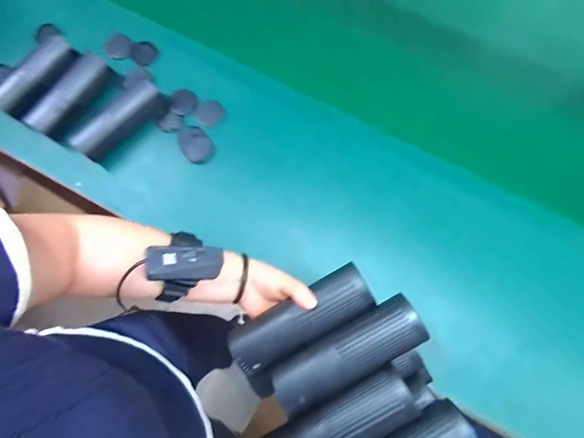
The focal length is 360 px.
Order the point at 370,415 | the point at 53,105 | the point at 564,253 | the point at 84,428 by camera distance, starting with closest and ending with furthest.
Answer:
the point at 84,428, the point at 370,415, the point at 53,105, the point at 564,253

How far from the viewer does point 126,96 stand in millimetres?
610

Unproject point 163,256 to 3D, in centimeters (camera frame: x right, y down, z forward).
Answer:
(-12.2, 3.6, 34.5)

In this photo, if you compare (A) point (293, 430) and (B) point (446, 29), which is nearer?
(A) point (293, 430)

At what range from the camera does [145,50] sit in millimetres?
688

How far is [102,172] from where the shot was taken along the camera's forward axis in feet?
2.096

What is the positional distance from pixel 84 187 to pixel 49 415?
52.2 cm

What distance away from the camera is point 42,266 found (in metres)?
0.316

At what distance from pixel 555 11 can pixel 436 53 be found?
0.880 ft

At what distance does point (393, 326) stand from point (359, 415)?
0.298ft

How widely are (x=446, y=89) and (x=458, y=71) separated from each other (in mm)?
45

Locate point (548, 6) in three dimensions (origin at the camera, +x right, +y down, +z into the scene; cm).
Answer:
(57.3, -47.3, 80.9)

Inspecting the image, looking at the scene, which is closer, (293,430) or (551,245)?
(293,430)

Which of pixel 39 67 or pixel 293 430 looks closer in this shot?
pixel 293 430

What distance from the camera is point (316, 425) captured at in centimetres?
35.9

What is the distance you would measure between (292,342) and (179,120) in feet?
1.472

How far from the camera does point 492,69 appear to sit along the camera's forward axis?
84.5 centimetres

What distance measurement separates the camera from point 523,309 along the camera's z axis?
2.662ft

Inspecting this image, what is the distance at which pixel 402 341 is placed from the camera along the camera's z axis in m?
0.365

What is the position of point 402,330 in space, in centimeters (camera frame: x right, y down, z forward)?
(11.0, 11.1, 36.1)

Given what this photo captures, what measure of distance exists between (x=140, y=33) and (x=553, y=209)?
1035 millimetres

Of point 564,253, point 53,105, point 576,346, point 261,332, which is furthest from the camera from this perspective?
point 564,253

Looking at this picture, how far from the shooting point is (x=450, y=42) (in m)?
0.823
